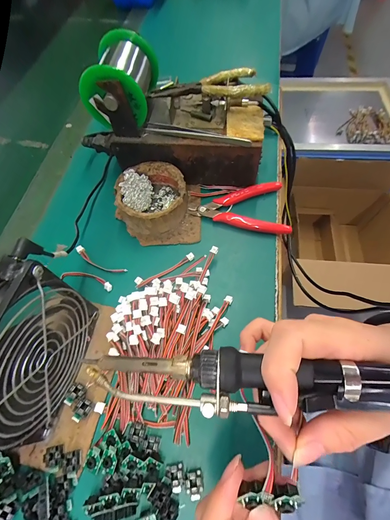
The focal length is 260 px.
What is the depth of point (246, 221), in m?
0.330
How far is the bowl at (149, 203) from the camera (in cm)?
32.5
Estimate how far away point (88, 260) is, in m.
0.310
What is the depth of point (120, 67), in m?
0.263
